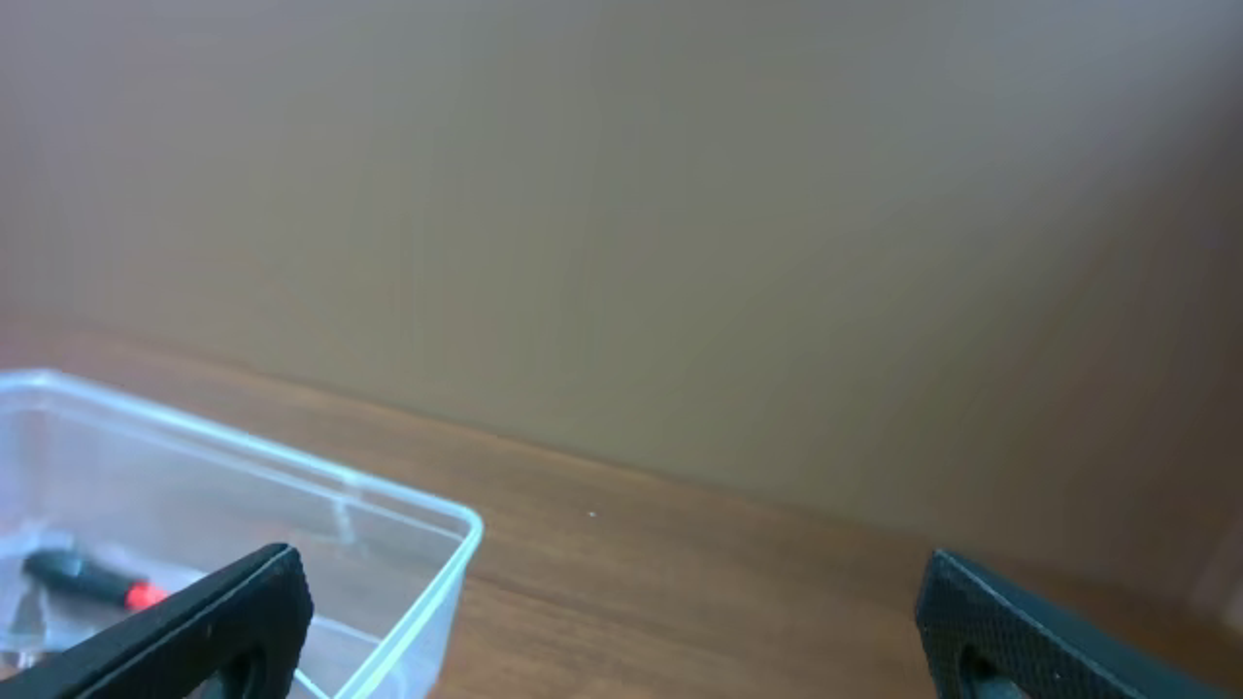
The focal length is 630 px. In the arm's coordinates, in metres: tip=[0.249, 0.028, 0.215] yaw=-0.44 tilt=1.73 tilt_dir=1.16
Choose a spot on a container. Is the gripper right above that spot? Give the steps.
Container: at (144, 484)
Spot straight below the gripper: below the picture
Error right in the picture ≈ -0.260 m
Error up in the picture ≈ 0.258 m
Picture right, in the arm's axes = (cos(yaw), sin(yaw)) = (cos(-0.44), sin(-0.44)) = (0.905, -0.426)
Picture up, in the arm's axes = (-sin(yaw), cos(yaw)) = (0.426, 0.905)
Move = error right × picture right + error up × picture up = -0.260 × (0.905, -0.426) + 0.258 × (0.426, 0.905) = (-0.125, 0.344) m
Goal = tip + move = (0.249, 0.028) + (-0.125, 0.344) = (0.124, 0.372) m
Length of the move = √((-0.125)² + 0.344²) = 0.366 m
Lined up (within 0.02 m)? 0.366 ≥ 0.02, so no
